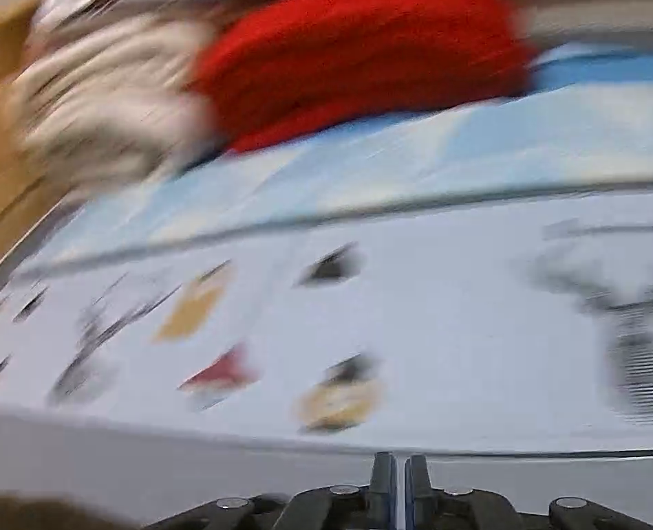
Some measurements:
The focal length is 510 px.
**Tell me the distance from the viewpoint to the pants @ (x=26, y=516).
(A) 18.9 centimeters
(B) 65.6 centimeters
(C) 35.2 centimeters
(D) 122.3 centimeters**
C

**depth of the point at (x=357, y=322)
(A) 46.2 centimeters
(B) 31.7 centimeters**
A

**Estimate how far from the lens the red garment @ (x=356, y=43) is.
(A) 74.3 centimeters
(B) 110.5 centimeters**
A

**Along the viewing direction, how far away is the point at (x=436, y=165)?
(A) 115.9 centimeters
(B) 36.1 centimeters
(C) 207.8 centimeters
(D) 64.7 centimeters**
D

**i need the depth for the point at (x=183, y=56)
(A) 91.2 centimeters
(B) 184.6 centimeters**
A

